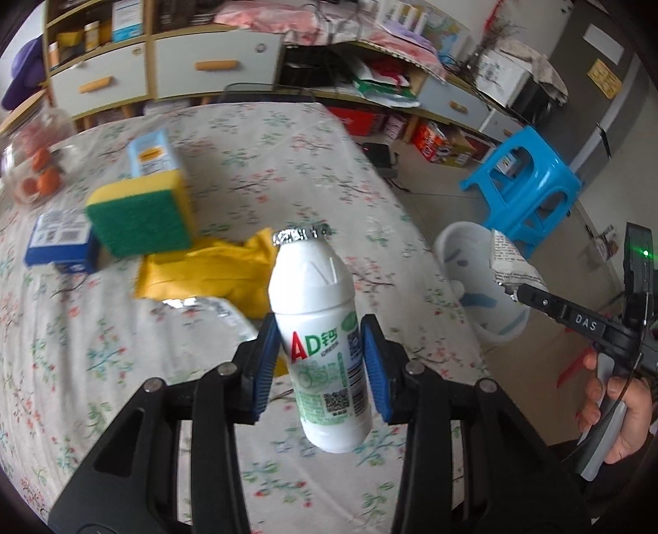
* **the white AD calcium milk bottle width:** 3.3 centimeters.
* **estimated 3D distance, the yellow cloth near (222, 271) to the carton near (152, 152):** 15.6 centimeters.
* **more remote of the white AD calcium milk bottle and the bin:** The bin.
